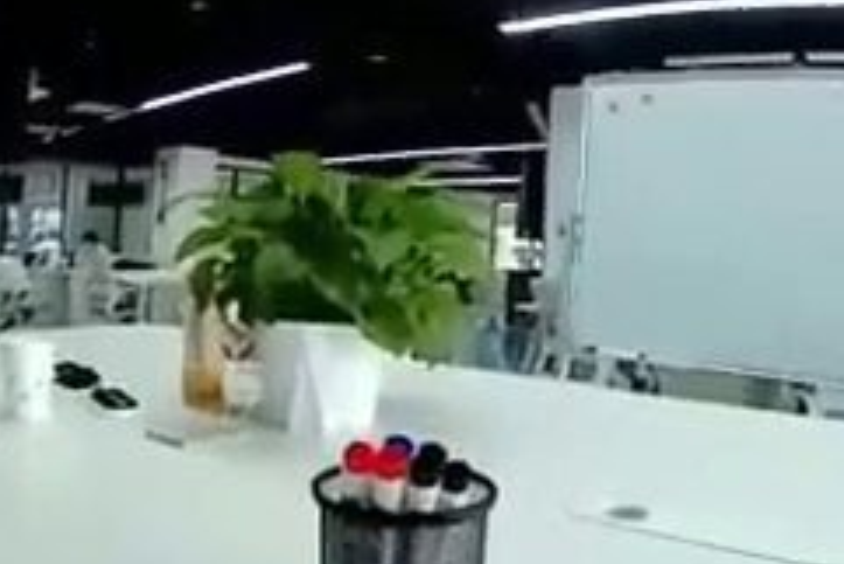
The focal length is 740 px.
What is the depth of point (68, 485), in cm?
61.1
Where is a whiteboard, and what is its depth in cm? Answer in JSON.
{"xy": [744, 197], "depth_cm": 129.3}
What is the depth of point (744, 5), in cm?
346.8
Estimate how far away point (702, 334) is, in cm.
136.3
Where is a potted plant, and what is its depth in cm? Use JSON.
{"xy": [344, 267], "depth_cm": 78.7}
